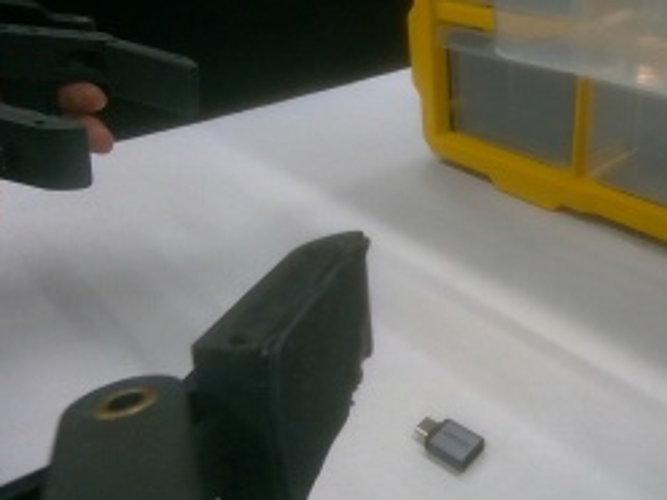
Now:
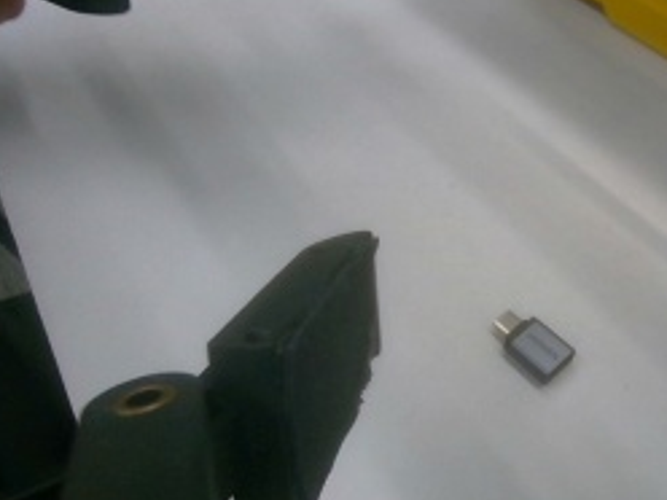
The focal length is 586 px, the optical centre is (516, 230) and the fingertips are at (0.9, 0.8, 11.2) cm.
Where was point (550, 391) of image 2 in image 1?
[466, 476]
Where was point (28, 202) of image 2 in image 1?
out of view
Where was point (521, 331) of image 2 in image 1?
[437, 430]
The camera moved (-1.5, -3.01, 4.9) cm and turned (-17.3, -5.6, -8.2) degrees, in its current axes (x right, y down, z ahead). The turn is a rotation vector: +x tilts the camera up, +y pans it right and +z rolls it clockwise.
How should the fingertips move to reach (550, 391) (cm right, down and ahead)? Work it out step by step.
Match in image 1: (466, 476)
Lens distortion: small
With the camera's turn undone = (466, 476) rotated by (17.3, 5.6, 8.2) degrees = (505, 281)
Disparity in y = 281 - 391 = -110 px
Pixels from centre = 281 - 230 = 51 px
Depth = (focal length · move down - pixels from centre · move ahead) / disparity = (586 · (-3.01) - 51 · 4.9) / (-110) = (-1763.86 - 249.9) / (-110) = -2013.76 / (-110) = 18.3 cm
Right of the camera = (x - centre x) · depth / focal length = (550 - 516) · 18.3 / 586 = 1.1 cm
Down from the camera = (y - centre y) · depth / focal length = (391 - 230) · 18.3 / 586 = 5.0 cm
From the fingertips = (right, down, depth) - fingertips = (1.1, 5.0, 18.3) - (0.9, 0.8, 11.2) = (0.2, 4.2, 7.1) cm
Between the fingers? no
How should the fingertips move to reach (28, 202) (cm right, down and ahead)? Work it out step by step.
Match in image 1: out of view, so can't triangulate
Depth by eye ≈ 22.0 cm
Right of the camera ≈ -18.6 cm
Down from the camera ≈ -1.0 cm
From the fingertips = (right, down, depth) - fingertips = (-18.6, -1.0, 22.0) - (0.9, 0.8, 11.2) = (-19.5, -1.8, 10.8) cm
Between the fingers? no
